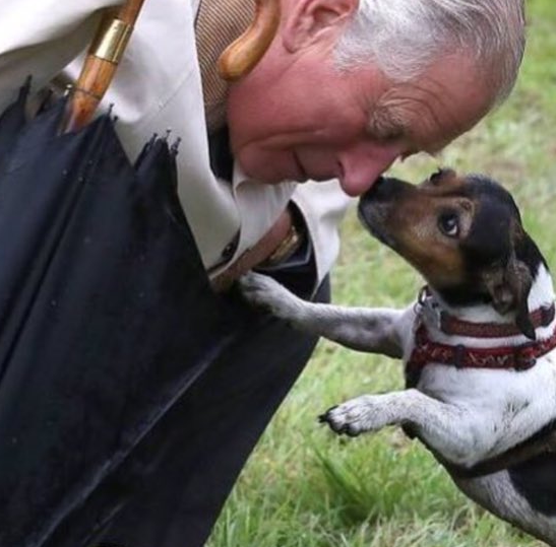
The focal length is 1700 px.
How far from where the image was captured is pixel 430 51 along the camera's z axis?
2304 mm

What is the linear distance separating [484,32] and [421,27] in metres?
0.09

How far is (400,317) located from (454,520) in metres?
0.77

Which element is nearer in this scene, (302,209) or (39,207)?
(39,207)

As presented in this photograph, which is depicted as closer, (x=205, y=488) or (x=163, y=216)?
(x=163, y=216)

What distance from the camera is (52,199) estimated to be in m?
2.01

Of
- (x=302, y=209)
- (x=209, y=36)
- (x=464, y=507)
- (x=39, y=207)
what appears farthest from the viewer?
(x=464, y=507)

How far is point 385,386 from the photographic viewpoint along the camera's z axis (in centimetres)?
406

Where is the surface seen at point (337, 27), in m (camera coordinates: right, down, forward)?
(0.08, -0.33, 2.31)

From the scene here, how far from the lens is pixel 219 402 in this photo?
2.85 meters

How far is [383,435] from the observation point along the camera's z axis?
3.83 m

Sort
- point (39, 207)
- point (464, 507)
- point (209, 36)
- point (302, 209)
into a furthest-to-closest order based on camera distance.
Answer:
point (464, 507) > point (302, 209) > point (209, 36) > point (39, 207)

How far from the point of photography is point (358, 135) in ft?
7.80

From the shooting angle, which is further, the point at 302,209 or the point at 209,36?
the point at 302,209

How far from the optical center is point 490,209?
273 cm

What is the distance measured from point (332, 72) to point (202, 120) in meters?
0.19

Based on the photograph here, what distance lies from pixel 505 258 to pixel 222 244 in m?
0.47

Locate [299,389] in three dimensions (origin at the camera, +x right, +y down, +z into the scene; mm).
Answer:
(51, 276, 4047)

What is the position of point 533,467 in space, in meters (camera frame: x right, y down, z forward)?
(0.41, 0.31, 2.74)

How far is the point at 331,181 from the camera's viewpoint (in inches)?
111

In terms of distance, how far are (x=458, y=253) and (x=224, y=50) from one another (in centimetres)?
57

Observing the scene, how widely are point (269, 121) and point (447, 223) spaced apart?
1.49 ft

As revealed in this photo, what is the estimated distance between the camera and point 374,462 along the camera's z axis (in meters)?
3.62
